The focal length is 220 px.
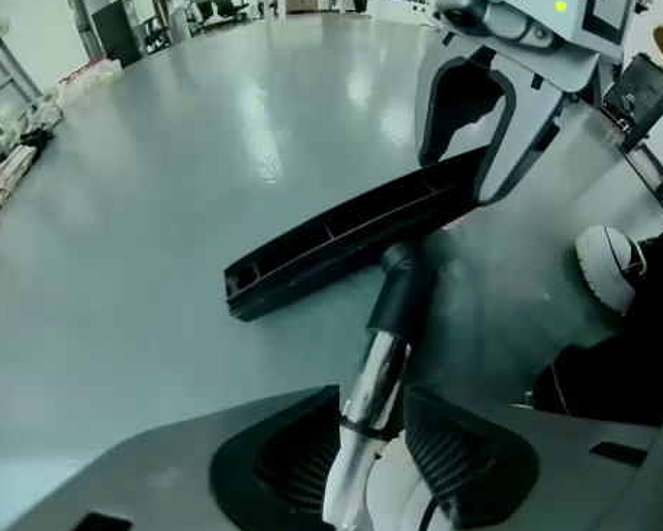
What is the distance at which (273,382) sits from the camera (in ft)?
0.463

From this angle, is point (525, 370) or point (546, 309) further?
point (546, 309)

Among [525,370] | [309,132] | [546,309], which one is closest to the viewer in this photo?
[525,370]

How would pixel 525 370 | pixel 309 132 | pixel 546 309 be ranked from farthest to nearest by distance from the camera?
1. pixel 309 132
2. pixel 546 309
3. pixel 525 370

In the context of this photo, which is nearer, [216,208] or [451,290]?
[451,290]

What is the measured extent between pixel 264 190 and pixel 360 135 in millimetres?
155

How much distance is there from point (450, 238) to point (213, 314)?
0.222 m

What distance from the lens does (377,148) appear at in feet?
0.869

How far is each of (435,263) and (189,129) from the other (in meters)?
0.422

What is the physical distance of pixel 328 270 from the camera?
16.3 centimetres

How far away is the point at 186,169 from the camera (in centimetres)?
26.0

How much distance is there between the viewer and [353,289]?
6.79 inches

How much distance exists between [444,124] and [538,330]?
211 millimetres

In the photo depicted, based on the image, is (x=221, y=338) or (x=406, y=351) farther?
(x=221, y=338)

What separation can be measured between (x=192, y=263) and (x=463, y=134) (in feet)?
1.280

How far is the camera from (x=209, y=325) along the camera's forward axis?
0.162 m

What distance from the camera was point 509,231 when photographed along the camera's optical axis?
0.200 metres

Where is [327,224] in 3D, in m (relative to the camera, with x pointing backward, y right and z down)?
(-0.165, -0.004, -0.031)

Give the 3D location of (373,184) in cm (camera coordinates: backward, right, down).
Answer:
(-23.1, 4.4, -8.9)

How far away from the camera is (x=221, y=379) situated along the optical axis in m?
0.142

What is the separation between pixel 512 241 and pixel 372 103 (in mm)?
319

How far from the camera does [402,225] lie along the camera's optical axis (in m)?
0.157

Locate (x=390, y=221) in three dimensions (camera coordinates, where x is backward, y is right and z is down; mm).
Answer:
(-158, 43, -33)
